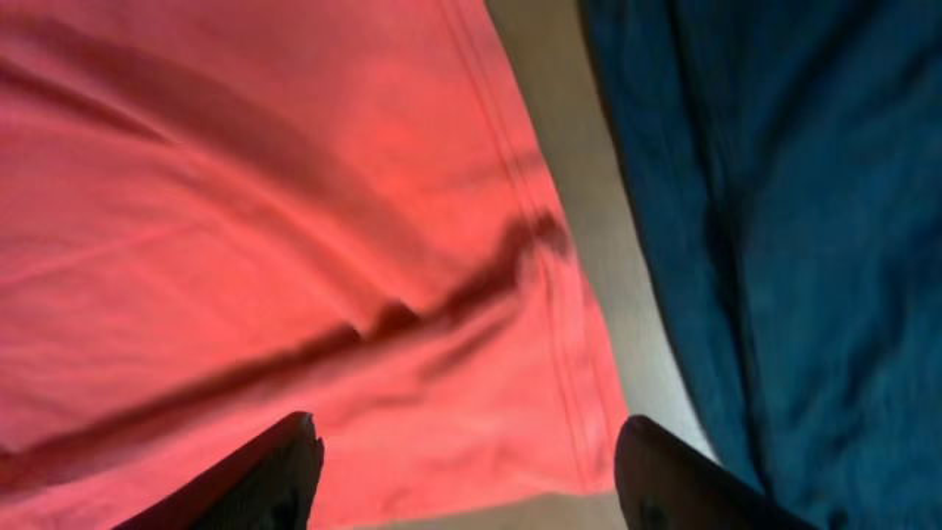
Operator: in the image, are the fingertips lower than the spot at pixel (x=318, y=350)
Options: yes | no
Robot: yes
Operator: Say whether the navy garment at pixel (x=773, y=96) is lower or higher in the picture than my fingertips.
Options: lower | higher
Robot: higher
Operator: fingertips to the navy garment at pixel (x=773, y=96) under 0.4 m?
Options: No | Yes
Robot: Yes
